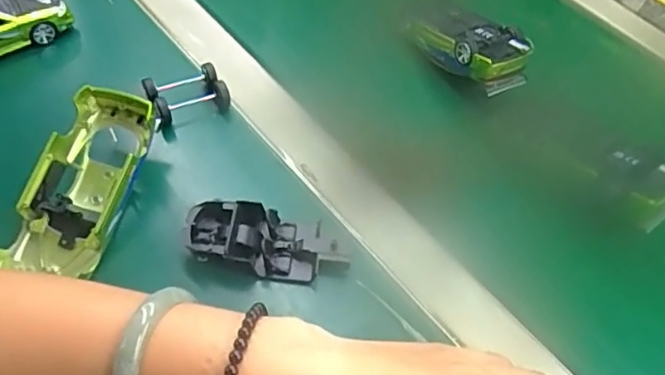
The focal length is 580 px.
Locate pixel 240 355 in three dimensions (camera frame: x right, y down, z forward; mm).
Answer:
(-37, 69, 238)

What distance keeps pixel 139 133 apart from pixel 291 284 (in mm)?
143

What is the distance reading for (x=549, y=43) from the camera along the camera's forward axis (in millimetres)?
632

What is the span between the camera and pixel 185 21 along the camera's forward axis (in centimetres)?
51.7

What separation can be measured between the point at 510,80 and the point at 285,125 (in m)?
0.18

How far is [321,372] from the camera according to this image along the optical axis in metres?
0.24

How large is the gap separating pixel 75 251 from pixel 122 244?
0.143 ft

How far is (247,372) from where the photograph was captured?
9.23 inches

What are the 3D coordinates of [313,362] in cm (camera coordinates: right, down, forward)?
(-0.8, 7.2, 24.0)

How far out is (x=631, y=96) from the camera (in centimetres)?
58.2

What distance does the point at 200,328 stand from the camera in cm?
25.2

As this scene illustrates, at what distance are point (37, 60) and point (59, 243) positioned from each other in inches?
7.28

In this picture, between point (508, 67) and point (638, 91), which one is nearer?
point (508, 67)

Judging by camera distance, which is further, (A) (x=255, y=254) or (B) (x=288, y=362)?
(A) (x=255, y=254)

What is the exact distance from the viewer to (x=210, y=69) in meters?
0.44

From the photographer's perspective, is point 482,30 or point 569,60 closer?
point 482,30

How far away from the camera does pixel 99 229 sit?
345 mm

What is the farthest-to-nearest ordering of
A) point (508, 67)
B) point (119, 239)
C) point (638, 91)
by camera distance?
point (638, 91) > point (508, 67) > point (119, 239)

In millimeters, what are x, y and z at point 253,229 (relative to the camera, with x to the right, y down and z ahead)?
(-50, 26, 367)

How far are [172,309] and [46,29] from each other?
0.998 ft

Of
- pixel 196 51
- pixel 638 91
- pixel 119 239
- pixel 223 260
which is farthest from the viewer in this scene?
pixel 638 91

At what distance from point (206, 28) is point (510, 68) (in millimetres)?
256

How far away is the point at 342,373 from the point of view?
0.783 ft
